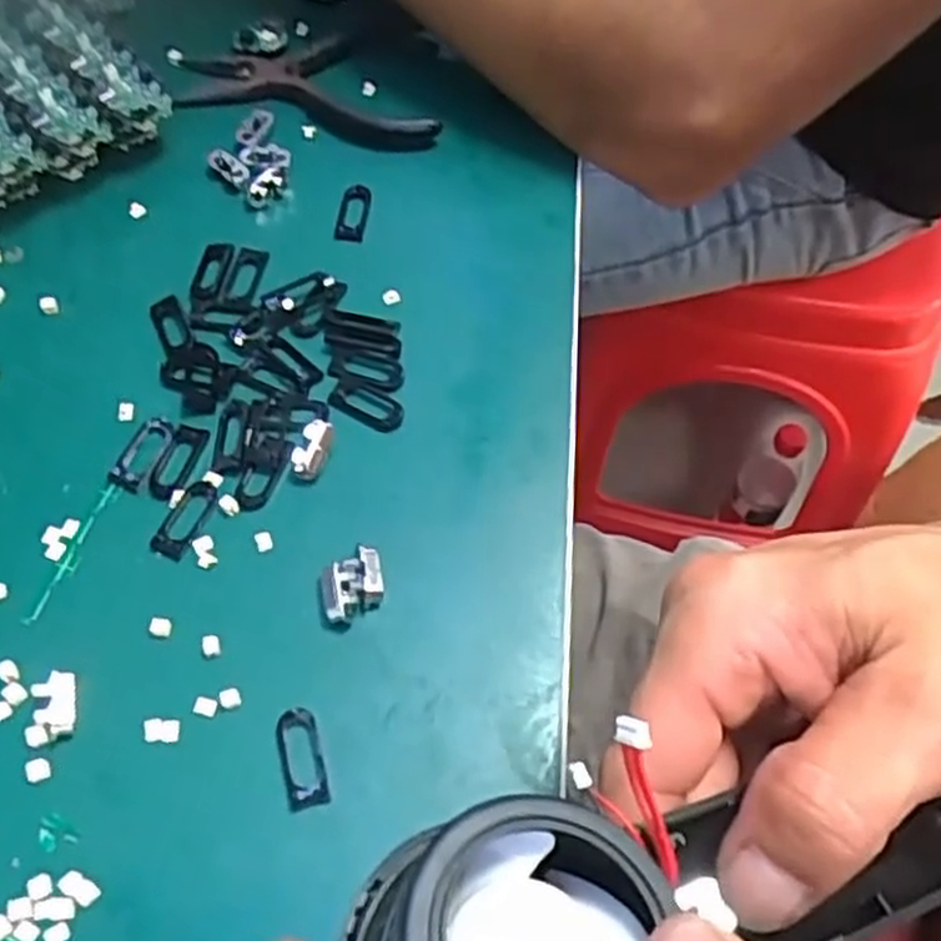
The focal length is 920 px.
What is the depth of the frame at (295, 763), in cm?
27.0
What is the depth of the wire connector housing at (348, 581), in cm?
29.5
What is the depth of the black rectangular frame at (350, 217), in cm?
37.8
